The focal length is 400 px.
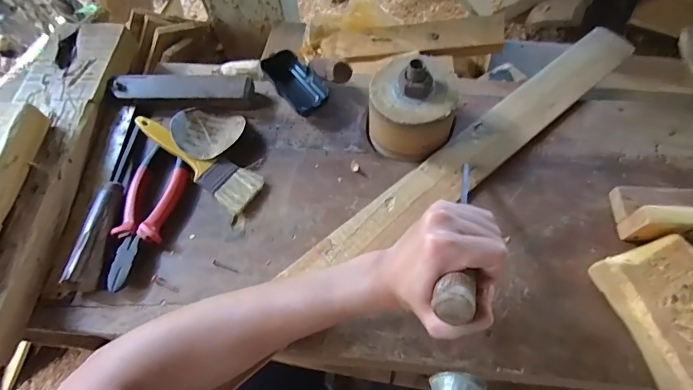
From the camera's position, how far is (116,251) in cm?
43.2

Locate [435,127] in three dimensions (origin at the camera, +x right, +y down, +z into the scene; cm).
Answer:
(10.0, -7.6, 44.7)

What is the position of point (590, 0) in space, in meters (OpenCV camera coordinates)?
(0.914, -0.727, 1.489)

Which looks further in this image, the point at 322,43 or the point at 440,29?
the point at 322,43

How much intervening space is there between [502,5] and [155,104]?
1339 mm

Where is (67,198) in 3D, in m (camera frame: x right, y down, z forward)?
(-0.326, 0.004, 0.464)

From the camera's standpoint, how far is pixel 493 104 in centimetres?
51.9

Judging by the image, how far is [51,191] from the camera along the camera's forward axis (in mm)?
447

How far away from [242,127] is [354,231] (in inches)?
7.87

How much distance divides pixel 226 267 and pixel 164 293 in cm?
6.9

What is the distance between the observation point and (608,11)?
4.885 ft

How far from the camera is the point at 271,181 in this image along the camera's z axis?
0.480 metres

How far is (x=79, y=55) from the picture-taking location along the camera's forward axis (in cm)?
54.4

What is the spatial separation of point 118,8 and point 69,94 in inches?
16.67

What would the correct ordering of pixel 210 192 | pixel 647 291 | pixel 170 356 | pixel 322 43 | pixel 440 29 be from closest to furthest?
pixel 170 356 → pixel 647 291 → pixel 210 192 → pixel 440 29 → pixel 322 43

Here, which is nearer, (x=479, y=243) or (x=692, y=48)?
(x=479, y=243)

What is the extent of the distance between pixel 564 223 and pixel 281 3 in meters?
0.604

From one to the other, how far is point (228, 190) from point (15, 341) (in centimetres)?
25.7

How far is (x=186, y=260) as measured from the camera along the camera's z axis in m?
0.442

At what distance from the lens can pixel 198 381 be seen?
0.335 meters

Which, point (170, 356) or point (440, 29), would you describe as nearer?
point (170, 356)

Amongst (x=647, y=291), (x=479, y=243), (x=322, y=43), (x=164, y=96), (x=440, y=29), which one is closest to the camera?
(x=479, y=243)

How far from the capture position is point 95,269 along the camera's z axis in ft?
1.391
